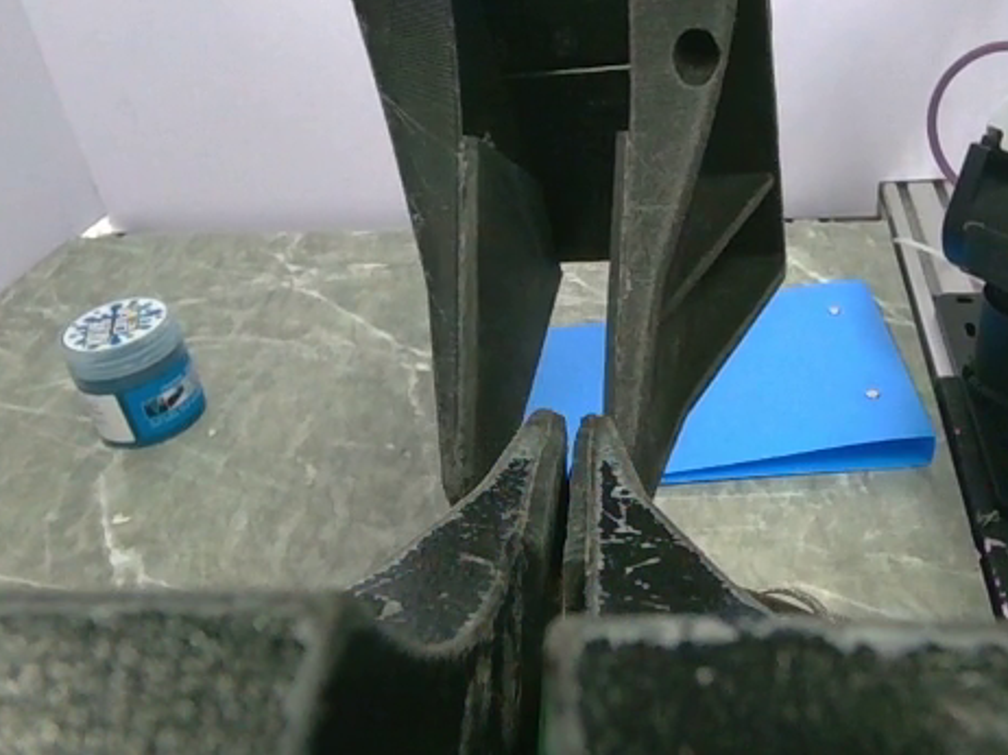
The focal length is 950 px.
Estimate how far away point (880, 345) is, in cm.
56.1
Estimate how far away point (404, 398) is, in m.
0.590
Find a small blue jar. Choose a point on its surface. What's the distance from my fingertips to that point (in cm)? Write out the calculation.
Where the fingertips would meet: pixel (576, 427), depth ~ 14.9 cm
Small blue jar: pixel (125, 348), depth ~ 53.8 cm
Forward = object depth - fingertip depth = 53.8 - 14.9 = 38.9 cm
Right of the fingertips ~ -27.5 cm
Down from the fingertips ~ 0.1 cm
Straight-line distance = sqrt(forward**2 + right**2 + down**2) = sqrt(38.9**2 + (-27.5)**2 + 0.1**2) = 47.6 cm
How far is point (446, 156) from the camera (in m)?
0.171
